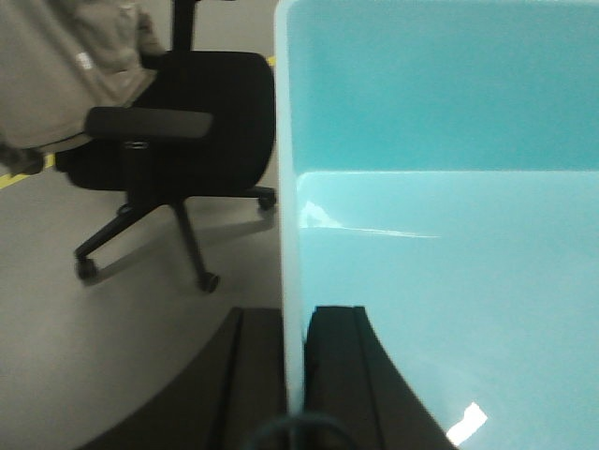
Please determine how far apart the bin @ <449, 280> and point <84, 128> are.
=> 0.760 m.
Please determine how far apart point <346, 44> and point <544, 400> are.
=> 0.169 m.
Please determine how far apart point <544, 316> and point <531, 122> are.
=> 0.094 m.
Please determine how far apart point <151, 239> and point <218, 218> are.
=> 0.221 m.
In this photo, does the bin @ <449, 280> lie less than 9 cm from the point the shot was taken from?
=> No.
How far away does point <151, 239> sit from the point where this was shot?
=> 1.461 m.
